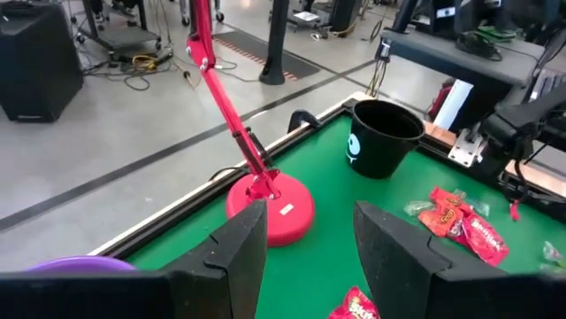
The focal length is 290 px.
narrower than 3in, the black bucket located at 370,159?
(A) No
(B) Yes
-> (A)
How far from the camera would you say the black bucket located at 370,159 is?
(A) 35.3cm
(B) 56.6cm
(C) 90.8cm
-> (B)
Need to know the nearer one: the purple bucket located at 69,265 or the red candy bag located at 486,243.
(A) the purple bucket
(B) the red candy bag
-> (A)
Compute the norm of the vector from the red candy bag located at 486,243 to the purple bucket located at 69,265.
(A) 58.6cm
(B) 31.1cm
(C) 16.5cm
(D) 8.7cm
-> (A)
